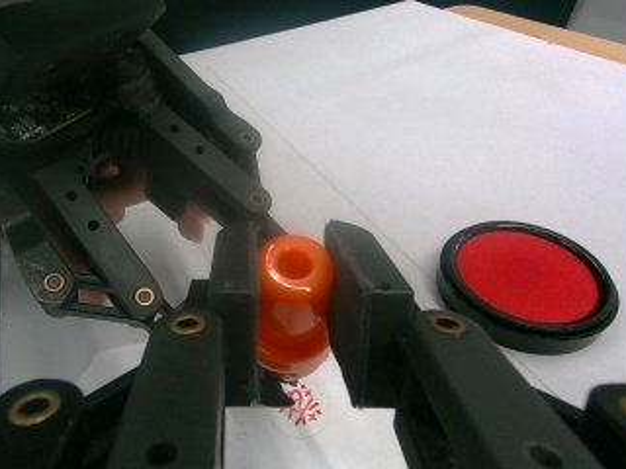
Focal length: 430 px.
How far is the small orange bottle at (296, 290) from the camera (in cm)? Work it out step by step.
True size ≈ 3.2 cm
Endpoints: (296, 235), (296, 378)
Size in the image = 378 - 235 = 143 px
Distance = focal length * true size / size in the image = 430 * 3.2 / 143 = 9.6 cm
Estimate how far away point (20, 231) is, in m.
0.10
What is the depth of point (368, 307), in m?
0.07
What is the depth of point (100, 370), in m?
0.18
